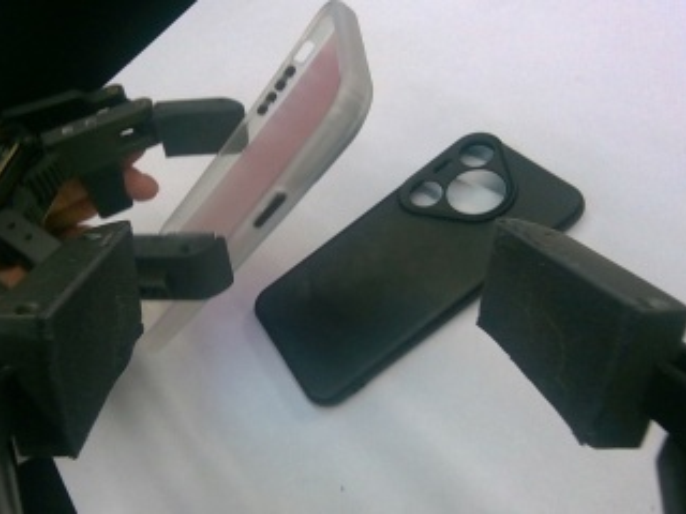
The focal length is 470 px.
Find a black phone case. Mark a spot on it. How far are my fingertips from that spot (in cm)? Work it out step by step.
Where the fingertips would meet: at (314, 283), depth ≈ 11.2 cm
Black phone case: at (404, 279), depth ≈ 23.2 cm
Forward = object depth - fingertip depth = 23.2 - 11.2 = 12.0 cm
Right of the fingertips ≈ 5.4 cm
Down from the fingertips ≈ 0.5 cm
Total distance = sqrt(forward^2 + right^2 + down^2) = sqrt(12.0^2 + 5.4^2 + 0.5^2) = 13.2 cm
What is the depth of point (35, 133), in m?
0.203
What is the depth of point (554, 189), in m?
0.225
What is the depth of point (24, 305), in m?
0.068
